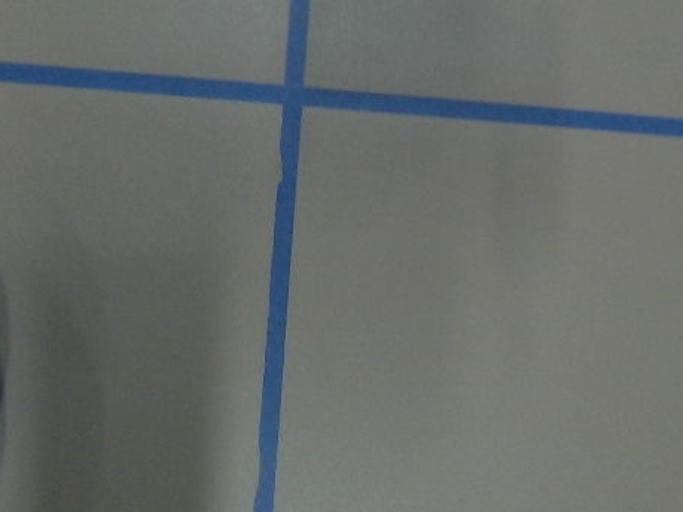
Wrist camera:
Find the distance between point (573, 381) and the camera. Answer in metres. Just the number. 0.359
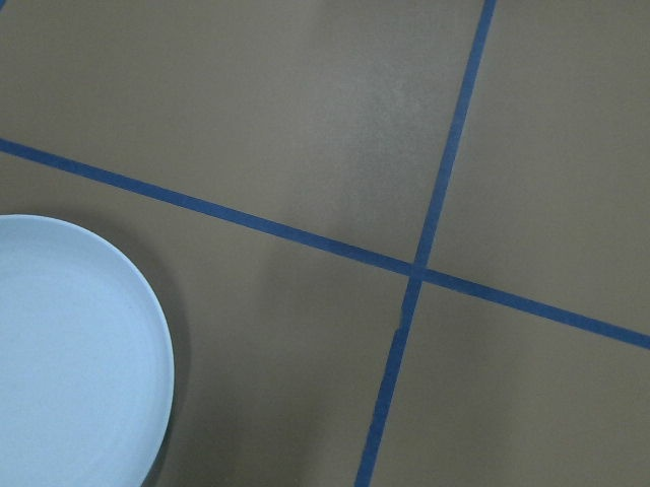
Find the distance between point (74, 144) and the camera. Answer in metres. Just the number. 0.364
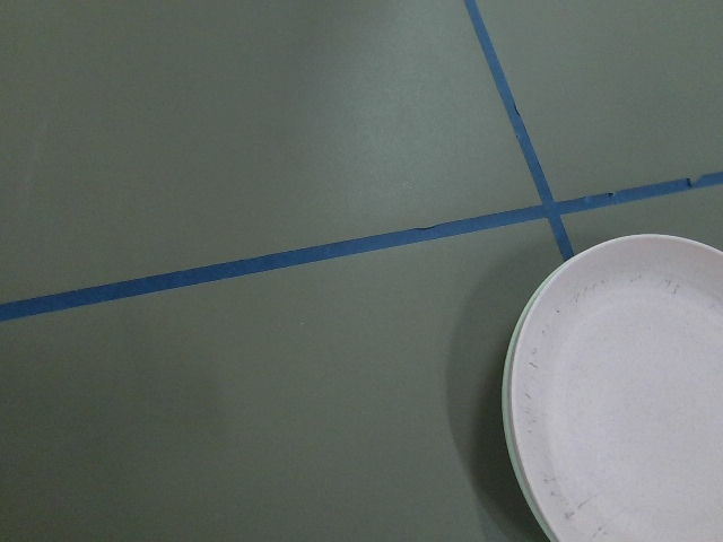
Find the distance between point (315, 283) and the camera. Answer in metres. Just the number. 0.333
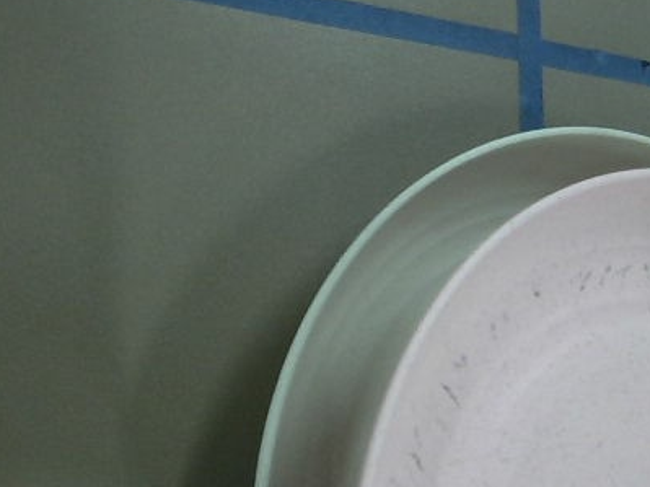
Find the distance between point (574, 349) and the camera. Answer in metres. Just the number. 0.217
